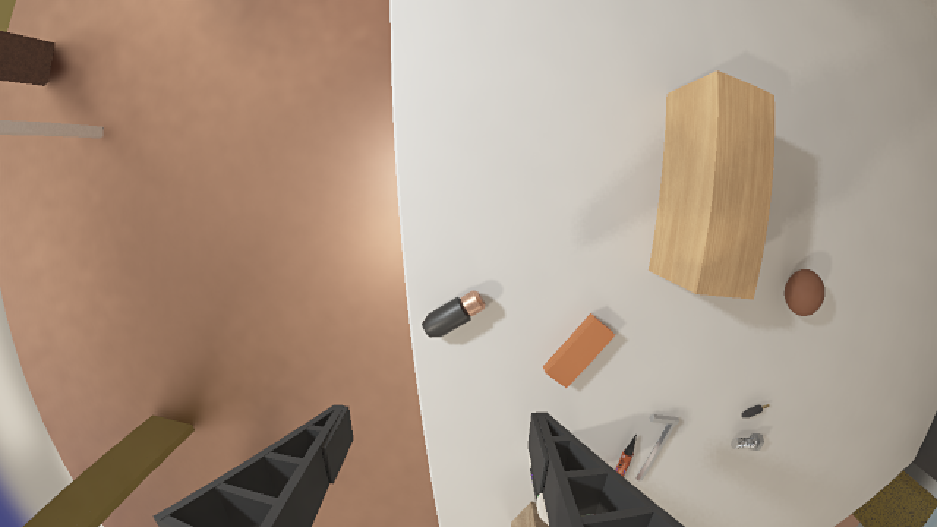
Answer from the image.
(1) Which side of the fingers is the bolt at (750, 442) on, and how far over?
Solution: right 309 mm
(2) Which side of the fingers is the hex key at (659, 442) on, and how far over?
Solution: right 188 mm
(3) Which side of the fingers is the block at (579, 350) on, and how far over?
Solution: right 93 mm
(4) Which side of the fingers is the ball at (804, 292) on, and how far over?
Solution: right 301 mm
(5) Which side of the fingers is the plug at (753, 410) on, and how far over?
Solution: right 300 mm
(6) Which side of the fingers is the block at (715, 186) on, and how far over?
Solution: right 155 mm
